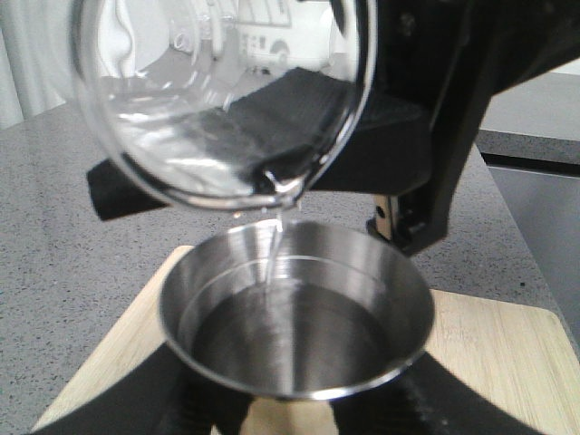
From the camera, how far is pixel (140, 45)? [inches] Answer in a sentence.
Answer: The z-distance from the camera to pixel (140, 45) is 4.2 in.
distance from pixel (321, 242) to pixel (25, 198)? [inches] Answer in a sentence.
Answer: Between pixel (321, 242) and pixel (25, 198), the distance is 16.1 in.
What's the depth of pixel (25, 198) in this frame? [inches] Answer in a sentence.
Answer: Measured from the camera, pixel (25, 198) is 17.3 in away.
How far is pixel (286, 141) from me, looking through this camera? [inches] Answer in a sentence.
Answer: The range from the camera to pixel (286, 141) is 3.5 in.
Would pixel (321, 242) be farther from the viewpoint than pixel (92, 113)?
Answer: Yes
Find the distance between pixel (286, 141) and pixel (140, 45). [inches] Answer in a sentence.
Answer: Between pixel (286, 141) and pixel (140, 45), the distance is 1.8 in.
